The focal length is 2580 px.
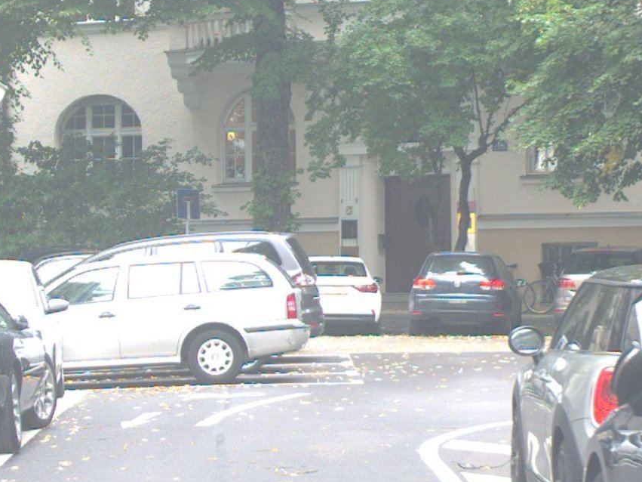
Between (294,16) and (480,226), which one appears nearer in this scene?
(294,16)

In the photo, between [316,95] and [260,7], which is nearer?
[260,7]

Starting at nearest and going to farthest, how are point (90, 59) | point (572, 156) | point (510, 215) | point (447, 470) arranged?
point (447, 470) → point (572, 156) → point (510, 215) → point (90, 59)

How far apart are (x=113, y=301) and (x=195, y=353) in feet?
3.54

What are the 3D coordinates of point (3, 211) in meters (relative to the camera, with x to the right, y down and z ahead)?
(-6.45, -0.59, 52.39)

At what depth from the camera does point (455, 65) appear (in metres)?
45.5

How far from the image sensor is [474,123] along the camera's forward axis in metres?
46.1

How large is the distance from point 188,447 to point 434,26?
2737cm

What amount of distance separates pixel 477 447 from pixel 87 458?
286cm

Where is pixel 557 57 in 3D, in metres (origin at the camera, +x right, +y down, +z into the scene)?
(4.09, -3.15, 44.83)

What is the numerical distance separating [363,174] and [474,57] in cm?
1160

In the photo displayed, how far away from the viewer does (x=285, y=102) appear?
50.5 m

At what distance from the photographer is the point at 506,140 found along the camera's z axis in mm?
47772

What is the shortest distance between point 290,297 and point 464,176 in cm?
2781

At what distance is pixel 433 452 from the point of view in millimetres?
18503

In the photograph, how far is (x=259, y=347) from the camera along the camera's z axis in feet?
94.1

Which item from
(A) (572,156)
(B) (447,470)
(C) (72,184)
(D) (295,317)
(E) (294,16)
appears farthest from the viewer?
(C) (72,184)

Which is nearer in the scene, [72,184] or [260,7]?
[260,7]

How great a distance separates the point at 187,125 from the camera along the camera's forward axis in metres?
58.8

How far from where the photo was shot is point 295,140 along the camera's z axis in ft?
166

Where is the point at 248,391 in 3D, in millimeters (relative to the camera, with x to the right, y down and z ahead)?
(-736, 1515, 26106)

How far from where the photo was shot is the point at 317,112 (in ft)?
187

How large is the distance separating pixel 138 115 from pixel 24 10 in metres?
15.1
